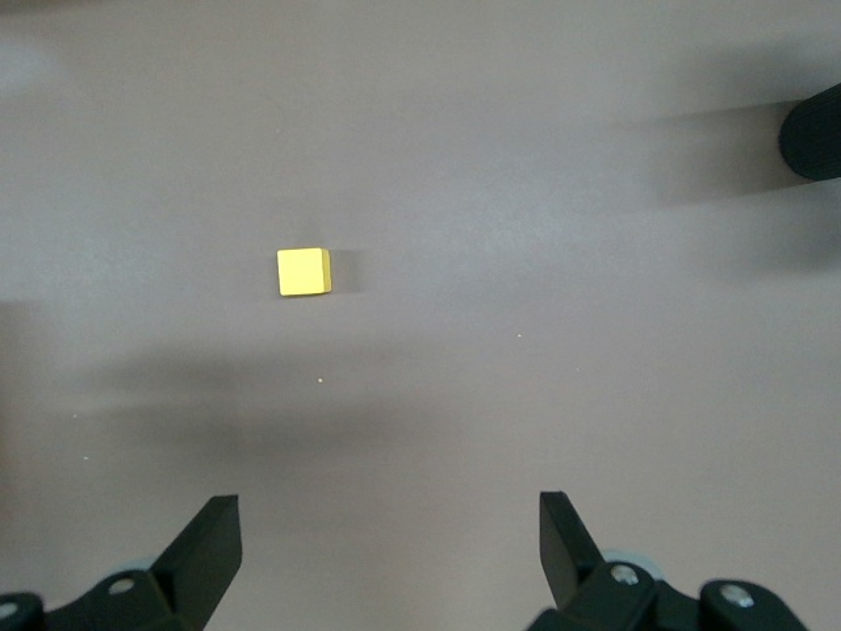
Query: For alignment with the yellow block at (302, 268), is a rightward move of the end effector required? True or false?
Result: false
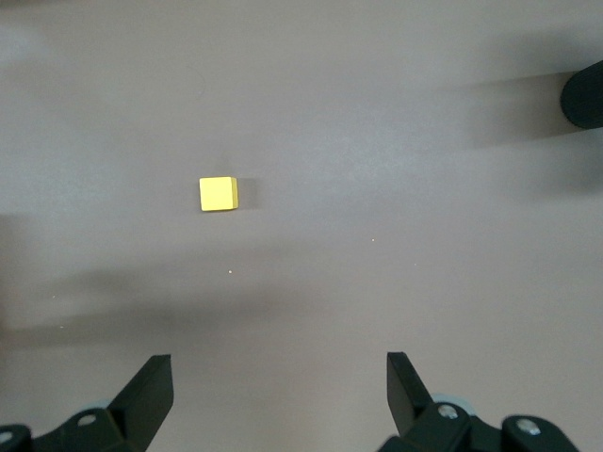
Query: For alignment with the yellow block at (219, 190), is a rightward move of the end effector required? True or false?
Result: false
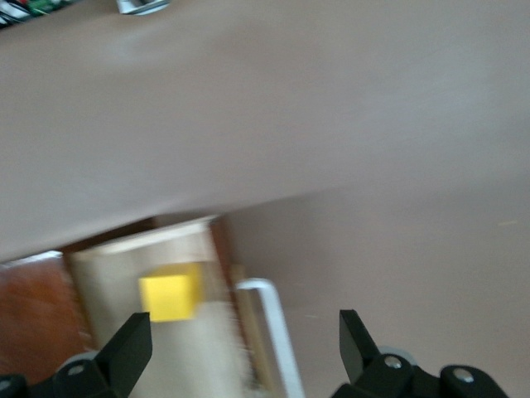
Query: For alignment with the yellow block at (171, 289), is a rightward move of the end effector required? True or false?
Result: false
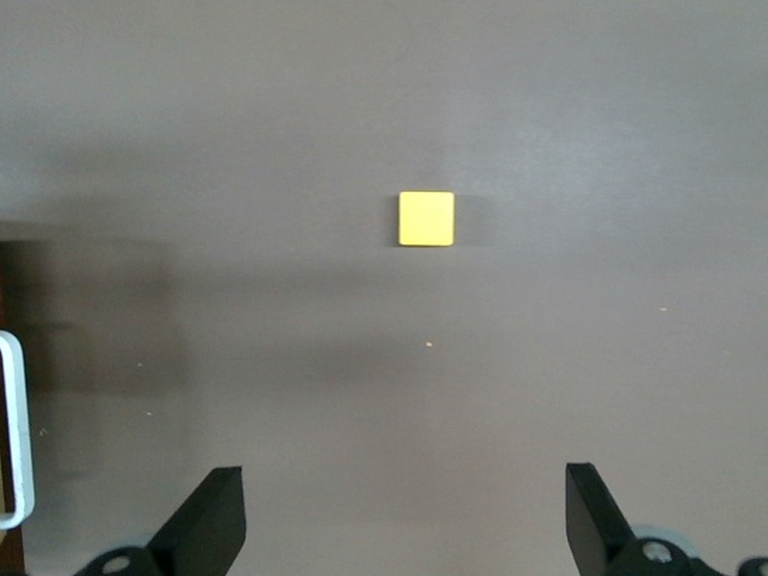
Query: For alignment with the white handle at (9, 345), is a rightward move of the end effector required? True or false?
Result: false
